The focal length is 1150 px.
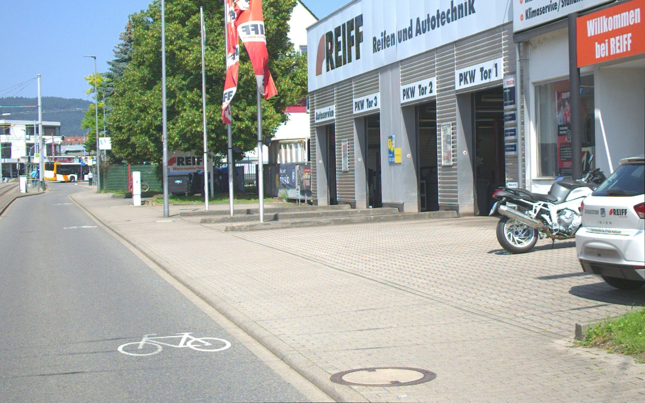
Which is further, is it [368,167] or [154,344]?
[368,167]

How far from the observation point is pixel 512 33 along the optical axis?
25275 mm

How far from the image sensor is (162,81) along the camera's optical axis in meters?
50.8

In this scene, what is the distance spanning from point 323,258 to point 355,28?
21123 millimetres

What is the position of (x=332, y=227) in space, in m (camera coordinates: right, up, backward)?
(0.28, -0.68, -26.67)

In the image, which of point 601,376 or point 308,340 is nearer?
point 601,376

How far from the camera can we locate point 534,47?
2418 cm

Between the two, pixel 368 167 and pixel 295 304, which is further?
pixel 368 167

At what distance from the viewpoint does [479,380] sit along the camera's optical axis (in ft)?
26.0

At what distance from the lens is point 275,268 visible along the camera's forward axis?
17.1 metres

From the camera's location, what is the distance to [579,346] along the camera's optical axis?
9.17 meters

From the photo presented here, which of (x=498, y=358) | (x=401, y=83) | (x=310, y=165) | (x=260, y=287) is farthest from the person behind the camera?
(x=310, y=165)

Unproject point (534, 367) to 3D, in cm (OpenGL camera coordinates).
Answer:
(156, -123, -838)

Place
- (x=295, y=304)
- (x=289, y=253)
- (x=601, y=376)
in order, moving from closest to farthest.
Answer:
(x=601, y=376) → (x=295, y=304) → (x=289, y=253)

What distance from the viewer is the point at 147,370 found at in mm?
8993

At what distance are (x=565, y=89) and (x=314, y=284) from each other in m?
11.4

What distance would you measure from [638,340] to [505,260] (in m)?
7.23

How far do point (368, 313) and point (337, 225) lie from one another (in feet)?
51.1

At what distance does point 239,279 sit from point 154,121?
3488 centimetres

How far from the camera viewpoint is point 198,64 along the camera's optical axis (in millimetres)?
49158

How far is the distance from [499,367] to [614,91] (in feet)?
45.3

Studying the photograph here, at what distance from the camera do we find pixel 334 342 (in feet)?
32.5

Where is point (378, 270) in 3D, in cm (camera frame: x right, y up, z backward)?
(82, -101, -1607)
